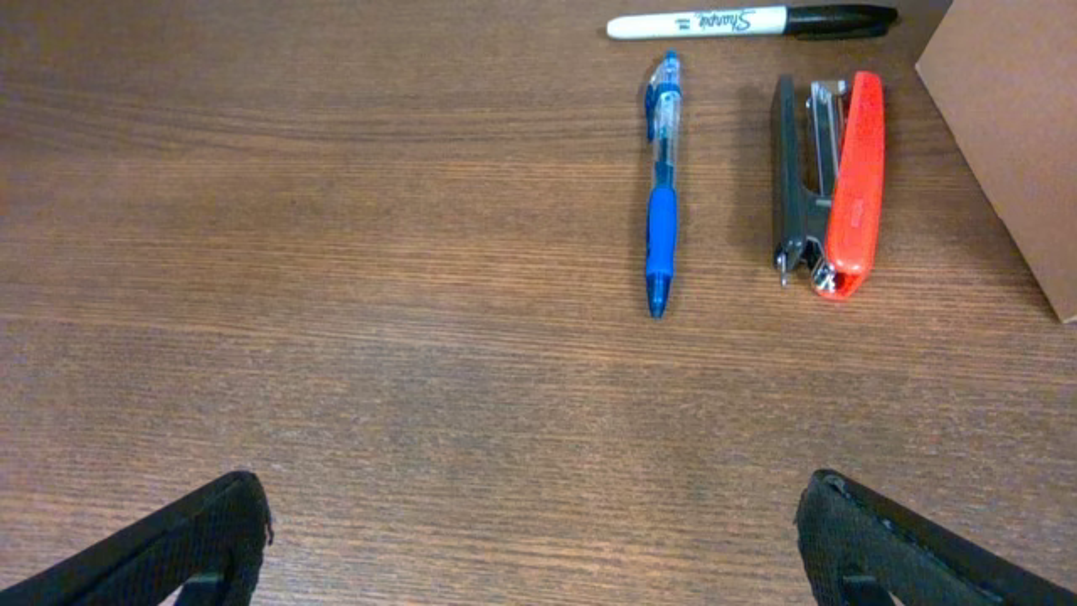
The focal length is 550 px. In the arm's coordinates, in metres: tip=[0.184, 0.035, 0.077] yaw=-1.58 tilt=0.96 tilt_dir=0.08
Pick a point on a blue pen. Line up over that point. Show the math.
Blue pen: pixel (663, 90)
Spot straight below the gripper: (571, 545)
Error right in the picture ≈ 0.047 m
Error up in the picture ≈ 0.191 m
Picture right, in the arm's axes = (cos(yaw), sin(yaw)) = (cos(-1.58), sin(-1.58)) = (-0.009, -1.000)
Picture up, in the arm's axes = (-sin(yaw), cos(yaw)) = (1.000, -0.009)
Move = error right × picture right + error up × picture up = 0.047 × (-0.009, -1.000) + 0.191 × (1.000, -0.009) = (0.191, -0.049) m
Goal = tip + move = (0.184, 0.035) + (0.191, -0.049) = (0.375, -0.014) m
Length of the move = √(0.191² + (-0.049)²) = 0.197 m
Already lined up (within 0.02 m)? 0.197 ≥ 0.02, so no
